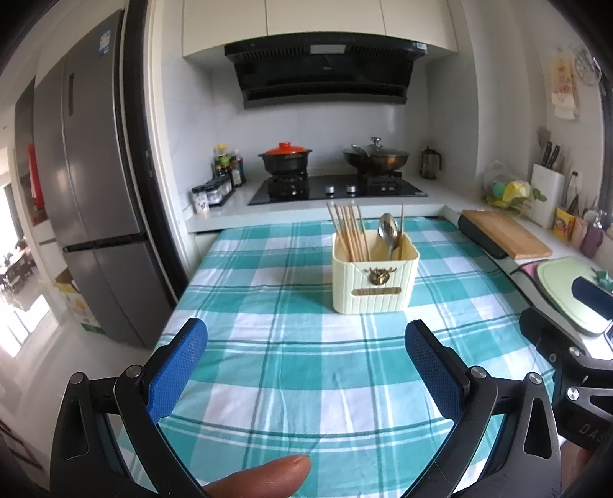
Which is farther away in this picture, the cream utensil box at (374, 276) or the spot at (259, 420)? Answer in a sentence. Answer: Of the cream utensil box at (374, 276) and the spot at (259, 420), the one sitting further away is the cream utensil box at (374, 276).
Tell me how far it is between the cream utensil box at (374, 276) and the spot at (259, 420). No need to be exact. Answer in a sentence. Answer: The segment joining the cream utensil box at (374, 276) and the spot at (259, 420) has a length of 12 inches.
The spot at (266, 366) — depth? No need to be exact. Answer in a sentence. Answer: The spot at (266, 366) lies at roughly 15 inches from the camera.
